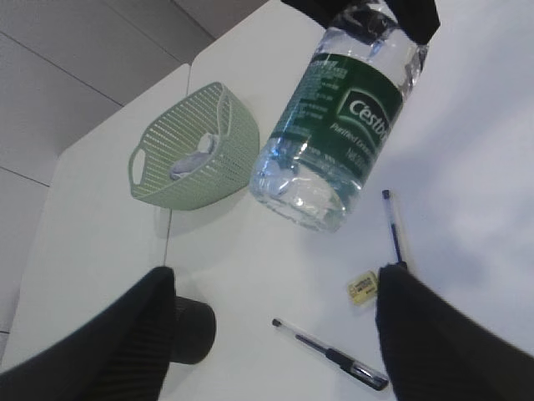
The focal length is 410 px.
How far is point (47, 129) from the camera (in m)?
1.237
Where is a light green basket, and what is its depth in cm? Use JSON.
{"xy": [208, 180], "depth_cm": 58.0}
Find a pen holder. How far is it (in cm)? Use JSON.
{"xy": [193, 332], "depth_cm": 52.1}
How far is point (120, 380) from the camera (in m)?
0.082
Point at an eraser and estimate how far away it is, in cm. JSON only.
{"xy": [361, 287], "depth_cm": 41.8}
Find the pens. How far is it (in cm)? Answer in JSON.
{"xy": [335, 355], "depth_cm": 41.2}
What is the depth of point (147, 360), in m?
0.097
